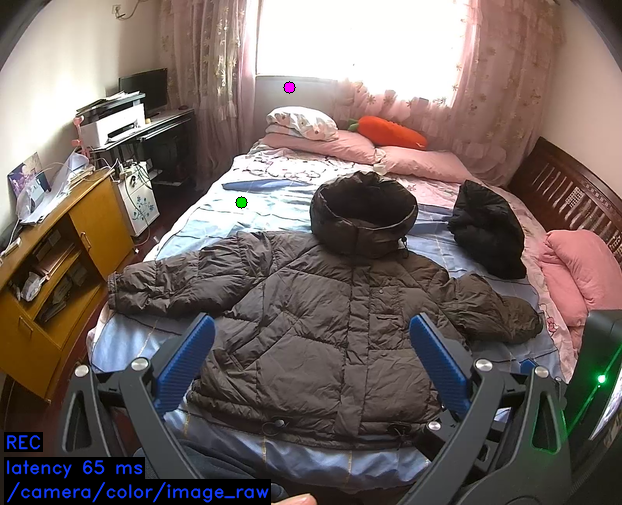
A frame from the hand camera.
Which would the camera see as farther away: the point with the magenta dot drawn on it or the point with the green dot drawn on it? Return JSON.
{"result": "point with the magenta dot drawn on it"}
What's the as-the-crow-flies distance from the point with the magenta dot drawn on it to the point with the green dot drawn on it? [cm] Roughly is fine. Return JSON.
{"result_cm": 126}
